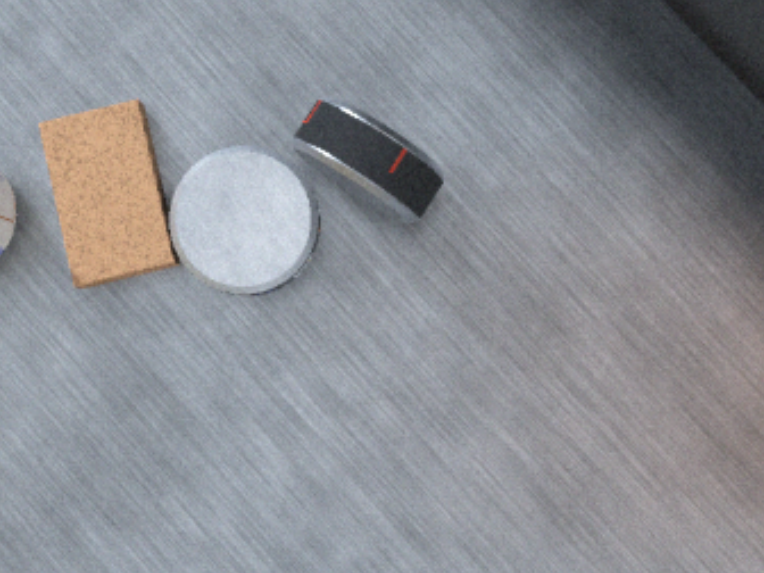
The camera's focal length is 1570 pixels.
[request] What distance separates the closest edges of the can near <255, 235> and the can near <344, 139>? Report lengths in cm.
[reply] About 0.6 centimeters.
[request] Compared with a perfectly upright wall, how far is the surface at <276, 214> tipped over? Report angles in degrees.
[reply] About 90°.
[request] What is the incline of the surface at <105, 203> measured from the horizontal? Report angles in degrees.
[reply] About 0°.
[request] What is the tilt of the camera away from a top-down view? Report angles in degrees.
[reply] About 3°.
